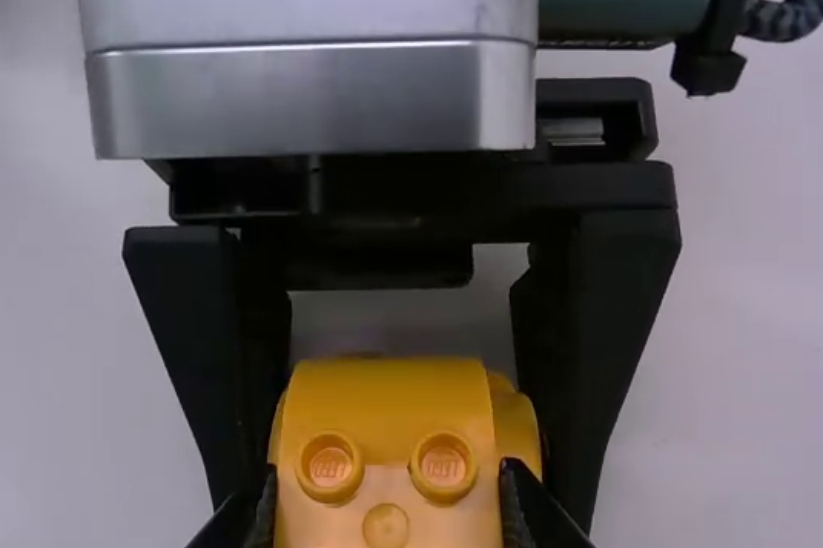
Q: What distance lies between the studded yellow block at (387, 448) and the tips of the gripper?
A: 0.9 cm, roughly.
